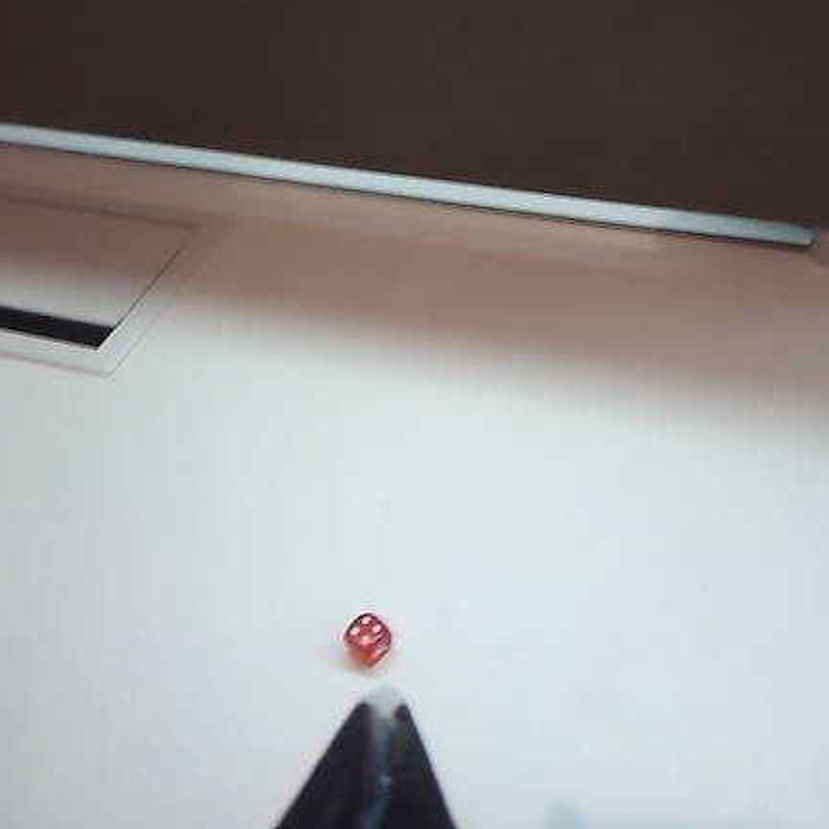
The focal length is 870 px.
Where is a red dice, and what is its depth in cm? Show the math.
Position in the image: (370, 638)
Edge pixels: (350, 624), (385, 659)
Size in the image = √((385 − 350)² + (659 − 624)²) = 49 px
Real size ≈ 1.7 cm
Depth = focal length × real size ÷ size in the image = 870 × 1.7 ÷ 49 = 30.2 cm
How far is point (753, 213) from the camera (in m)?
0.41
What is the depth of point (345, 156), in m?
0.45
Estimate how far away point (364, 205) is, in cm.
47.7
